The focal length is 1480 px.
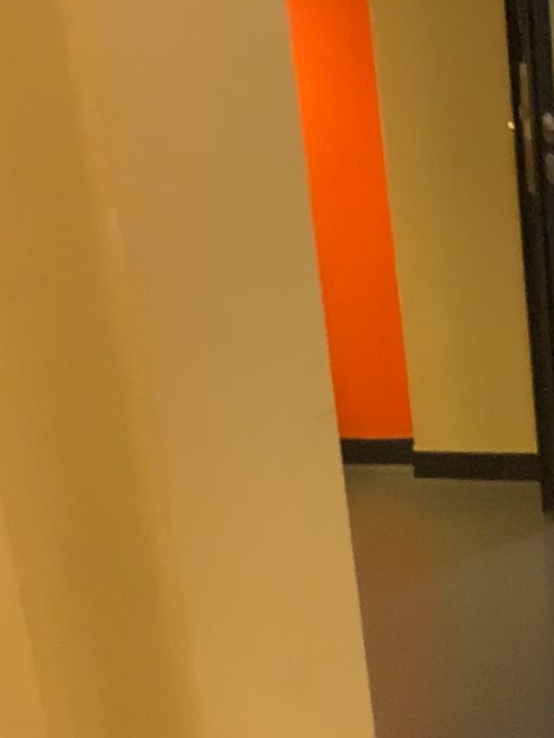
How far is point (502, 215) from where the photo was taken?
162 inches

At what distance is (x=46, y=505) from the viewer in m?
1.87

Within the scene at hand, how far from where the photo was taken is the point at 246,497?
2.07 m

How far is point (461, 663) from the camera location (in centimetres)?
318

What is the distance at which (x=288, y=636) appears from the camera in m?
2.18

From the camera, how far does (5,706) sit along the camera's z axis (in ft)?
6.14

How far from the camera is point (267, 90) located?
2137 mm

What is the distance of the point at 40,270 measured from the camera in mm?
1808

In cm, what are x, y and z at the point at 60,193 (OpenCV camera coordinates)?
(-26, -21, 179)

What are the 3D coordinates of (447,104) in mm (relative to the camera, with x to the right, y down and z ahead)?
(474, -732, 4136)

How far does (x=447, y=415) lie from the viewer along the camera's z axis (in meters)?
4.40

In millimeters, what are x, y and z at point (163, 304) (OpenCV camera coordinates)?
(-140, -79, 1870)
